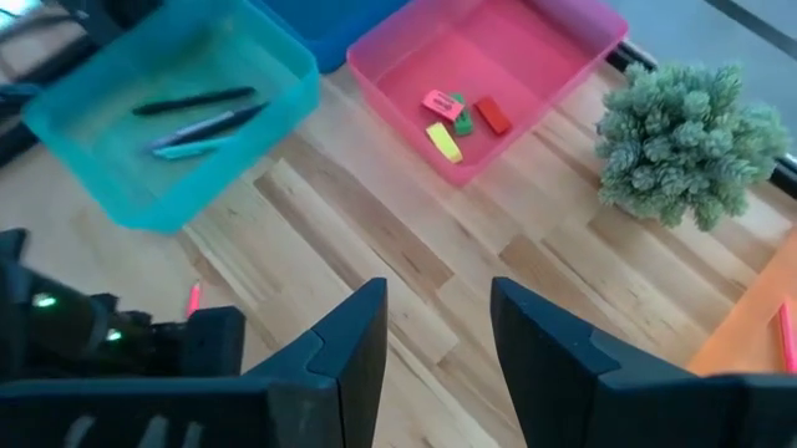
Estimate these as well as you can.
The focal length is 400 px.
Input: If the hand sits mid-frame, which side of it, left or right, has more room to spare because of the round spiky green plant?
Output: Left
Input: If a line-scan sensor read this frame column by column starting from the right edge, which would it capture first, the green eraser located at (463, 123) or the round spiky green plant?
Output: The round spiky green plant
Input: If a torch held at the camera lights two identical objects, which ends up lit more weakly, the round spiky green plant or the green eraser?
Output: The green eraser
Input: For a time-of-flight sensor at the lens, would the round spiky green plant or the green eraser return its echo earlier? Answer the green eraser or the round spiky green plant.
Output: The round spiky green plant
